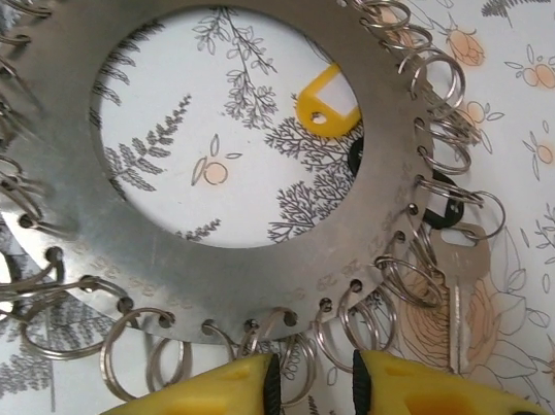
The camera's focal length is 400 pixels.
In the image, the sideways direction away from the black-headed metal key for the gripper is left.
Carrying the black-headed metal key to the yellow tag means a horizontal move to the left in the frame.
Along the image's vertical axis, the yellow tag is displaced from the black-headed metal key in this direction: up.
